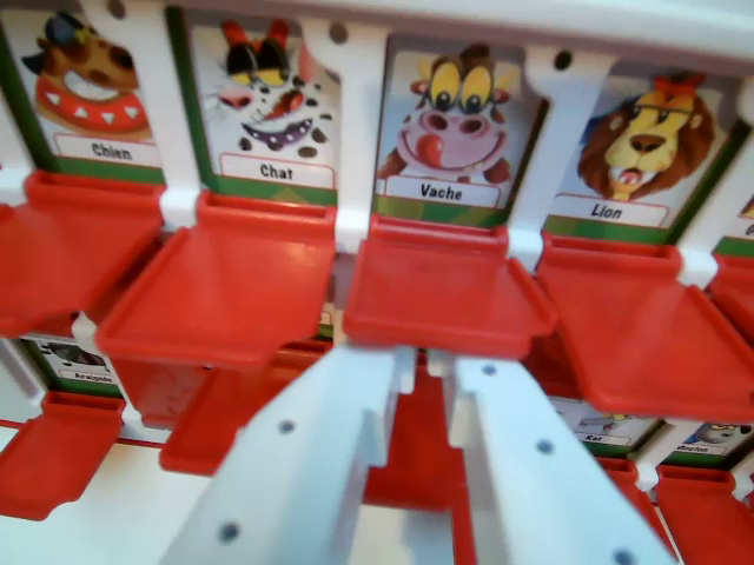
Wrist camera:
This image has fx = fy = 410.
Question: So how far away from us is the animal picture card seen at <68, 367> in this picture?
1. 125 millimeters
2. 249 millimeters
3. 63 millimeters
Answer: 1.

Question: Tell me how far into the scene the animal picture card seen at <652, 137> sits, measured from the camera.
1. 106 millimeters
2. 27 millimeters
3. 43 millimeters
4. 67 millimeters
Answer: 4.

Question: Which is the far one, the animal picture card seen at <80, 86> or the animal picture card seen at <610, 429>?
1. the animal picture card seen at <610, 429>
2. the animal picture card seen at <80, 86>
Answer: 1.

